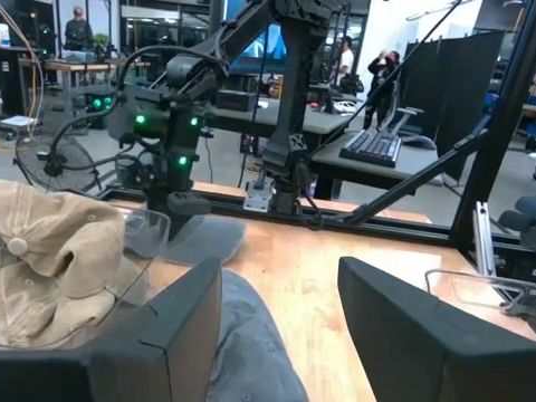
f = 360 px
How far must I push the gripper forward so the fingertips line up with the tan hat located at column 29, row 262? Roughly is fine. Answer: 20 centimetres ahead.
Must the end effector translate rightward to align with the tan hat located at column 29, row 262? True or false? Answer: False
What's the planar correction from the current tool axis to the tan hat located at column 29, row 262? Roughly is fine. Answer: Move the gripper 21 centimetres to the left and 11 centimetres down.
